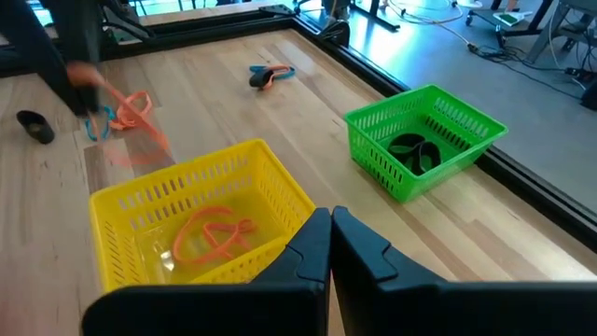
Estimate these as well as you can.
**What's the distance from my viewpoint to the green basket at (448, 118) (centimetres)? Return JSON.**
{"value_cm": 38.3}

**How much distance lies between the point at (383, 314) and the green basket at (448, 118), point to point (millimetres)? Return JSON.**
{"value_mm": 379}

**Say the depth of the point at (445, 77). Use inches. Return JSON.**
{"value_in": 91.9}

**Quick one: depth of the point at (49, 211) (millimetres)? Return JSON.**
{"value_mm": 289}

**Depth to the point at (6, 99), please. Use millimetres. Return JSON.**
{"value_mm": 411}

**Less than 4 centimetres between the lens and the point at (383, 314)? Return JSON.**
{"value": false}

